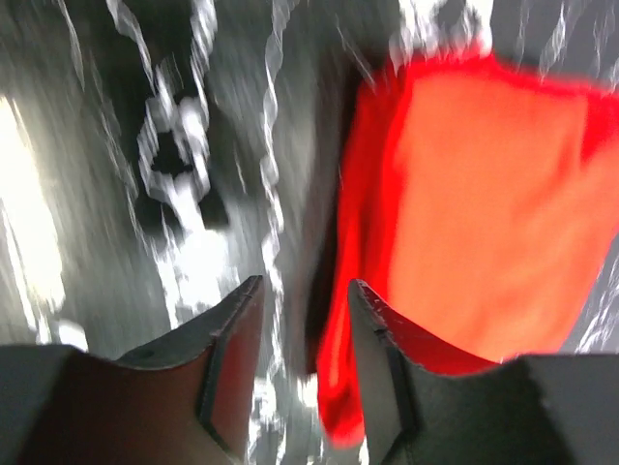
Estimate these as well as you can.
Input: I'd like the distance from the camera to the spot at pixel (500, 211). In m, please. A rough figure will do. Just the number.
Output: 0.20
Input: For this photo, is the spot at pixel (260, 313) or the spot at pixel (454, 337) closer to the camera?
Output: spot at pixel (260, 313)
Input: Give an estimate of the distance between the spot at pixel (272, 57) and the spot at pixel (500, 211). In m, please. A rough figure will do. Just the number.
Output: 0.14
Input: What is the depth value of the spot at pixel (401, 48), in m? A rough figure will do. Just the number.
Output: 0.16
